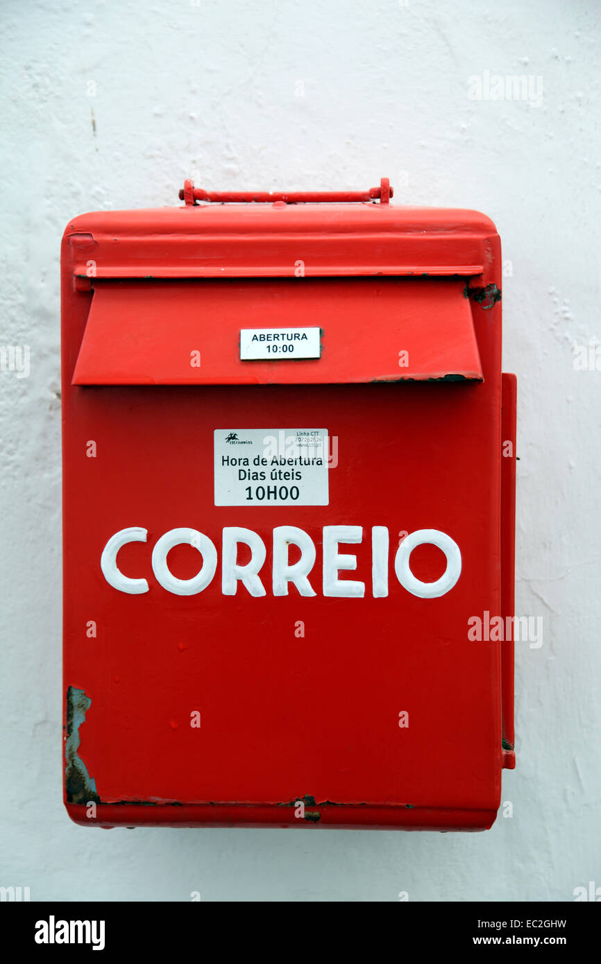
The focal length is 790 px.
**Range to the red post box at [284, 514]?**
Maybe 67.6 centimetres.

